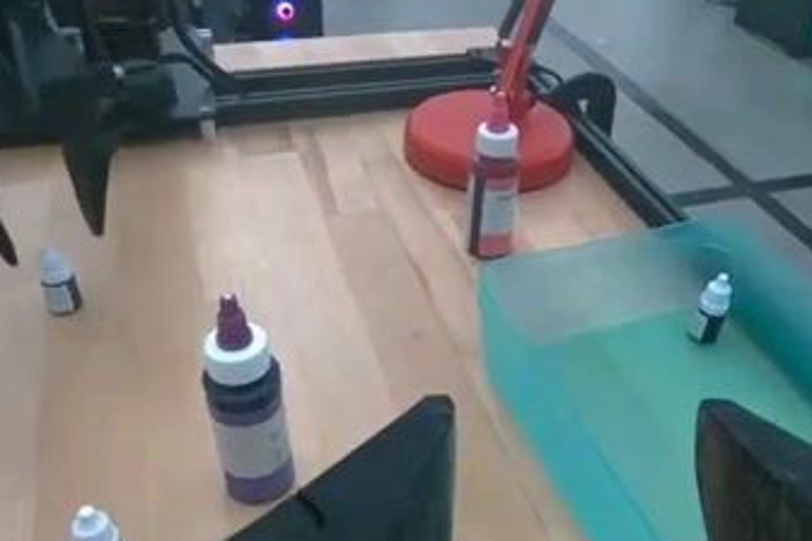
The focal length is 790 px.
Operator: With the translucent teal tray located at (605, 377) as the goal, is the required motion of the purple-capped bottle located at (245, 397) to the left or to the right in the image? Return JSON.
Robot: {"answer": "right"}
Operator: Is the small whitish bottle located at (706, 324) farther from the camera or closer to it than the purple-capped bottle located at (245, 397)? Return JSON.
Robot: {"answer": "farther"}
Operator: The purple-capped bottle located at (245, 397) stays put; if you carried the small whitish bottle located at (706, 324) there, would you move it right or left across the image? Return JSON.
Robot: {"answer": "left"}
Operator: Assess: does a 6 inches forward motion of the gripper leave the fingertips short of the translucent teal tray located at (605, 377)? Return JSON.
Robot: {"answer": true}
